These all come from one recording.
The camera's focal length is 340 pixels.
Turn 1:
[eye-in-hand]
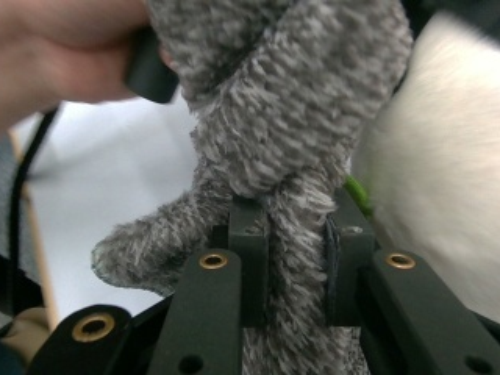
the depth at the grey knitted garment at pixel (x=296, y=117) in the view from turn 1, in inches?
2.9 inches
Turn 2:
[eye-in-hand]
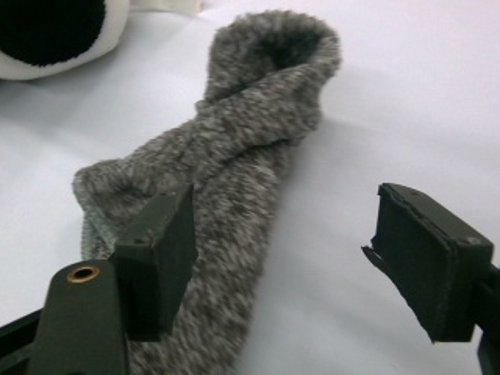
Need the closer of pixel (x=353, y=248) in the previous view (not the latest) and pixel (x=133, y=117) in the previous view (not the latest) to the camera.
pixel (x=353, y=248) in the previous view (not the latest)
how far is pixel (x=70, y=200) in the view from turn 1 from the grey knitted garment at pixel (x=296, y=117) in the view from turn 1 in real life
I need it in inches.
10.1 inches
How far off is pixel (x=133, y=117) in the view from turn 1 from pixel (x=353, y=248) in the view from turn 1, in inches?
11.0 inches
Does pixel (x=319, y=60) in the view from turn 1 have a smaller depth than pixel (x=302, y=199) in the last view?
yes
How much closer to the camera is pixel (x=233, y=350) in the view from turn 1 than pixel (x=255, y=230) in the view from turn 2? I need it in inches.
2.4 inches
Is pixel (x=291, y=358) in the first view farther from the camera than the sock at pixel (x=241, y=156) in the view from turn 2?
no
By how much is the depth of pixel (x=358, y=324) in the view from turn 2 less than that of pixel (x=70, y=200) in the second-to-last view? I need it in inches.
5.5 inches
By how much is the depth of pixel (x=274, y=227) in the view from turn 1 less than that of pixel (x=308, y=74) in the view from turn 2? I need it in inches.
2.3 inches
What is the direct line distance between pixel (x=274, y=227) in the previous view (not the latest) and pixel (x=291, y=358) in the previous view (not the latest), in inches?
1.2 inches
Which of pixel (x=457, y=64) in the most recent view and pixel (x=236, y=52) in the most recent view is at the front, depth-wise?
pixel (x=236, y=52) in the most recent view
